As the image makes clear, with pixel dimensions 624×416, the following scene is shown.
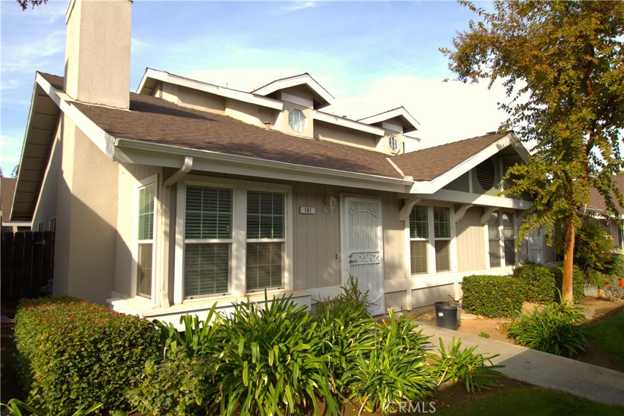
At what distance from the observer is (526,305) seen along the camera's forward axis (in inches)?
380

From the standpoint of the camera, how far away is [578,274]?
1093 centimetres

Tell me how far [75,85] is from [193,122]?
2.07m

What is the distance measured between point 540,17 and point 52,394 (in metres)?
10.5

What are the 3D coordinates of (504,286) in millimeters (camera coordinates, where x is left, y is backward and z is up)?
(-4371, -8969, -1788)

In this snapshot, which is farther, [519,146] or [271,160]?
[519,146]

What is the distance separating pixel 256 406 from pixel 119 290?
4168mm

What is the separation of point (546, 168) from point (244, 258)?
650 centimetres

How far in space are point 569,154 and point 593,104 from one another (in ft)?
3.58

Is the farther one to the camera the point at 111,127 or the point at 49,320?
the point at 111,127

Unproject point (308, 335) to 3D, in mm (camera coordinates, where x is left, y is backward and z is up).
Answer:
(47, -4734, -1527)

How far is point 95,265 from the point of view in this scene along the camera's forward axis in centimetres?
719

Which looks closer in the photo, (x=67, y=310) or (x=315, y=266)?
(x=67, y=310)

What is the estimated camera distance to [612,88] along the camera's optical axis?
24.4 ft

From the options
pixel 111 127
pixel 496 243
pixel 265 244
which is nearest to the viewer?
pixel 111 127

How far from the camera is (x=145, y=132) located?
18.9 ft

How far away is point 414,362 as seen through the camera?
4.89 m

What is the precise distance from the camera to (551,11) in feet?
27.0

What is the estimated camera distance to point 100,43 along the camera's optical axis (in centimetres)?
716

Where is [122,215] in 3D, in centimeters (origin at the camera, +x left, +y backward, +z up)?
(346, -725, -13)

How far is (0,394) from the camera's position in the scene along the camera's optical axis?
4.68 meters

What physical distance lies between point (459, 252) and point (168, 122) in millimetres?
7859

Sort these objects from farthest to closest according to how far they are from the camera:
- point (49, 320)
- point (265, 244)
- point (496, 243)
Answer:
point (496, 243) → point (265, 244) → point (49, 320)
